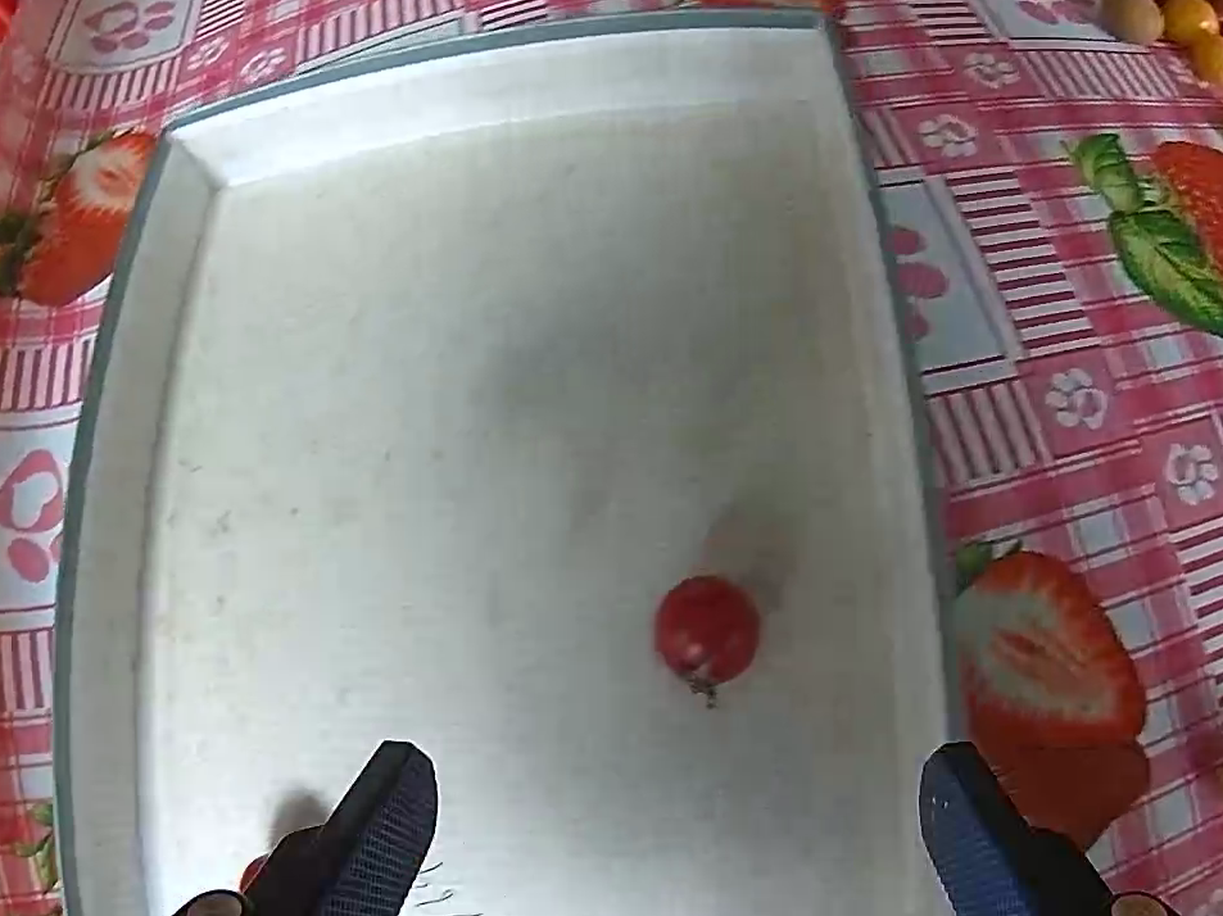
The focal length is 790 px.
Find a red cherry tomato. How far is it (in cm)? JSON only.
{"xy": [707, 625], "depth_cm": 16.5}
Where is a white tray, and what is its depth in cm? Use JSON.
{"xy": [487, 340], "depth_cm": 20.1}
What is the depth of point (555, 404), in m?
0.195
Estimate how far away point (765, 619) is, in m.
0.182
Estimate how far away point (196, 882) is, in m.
0.171
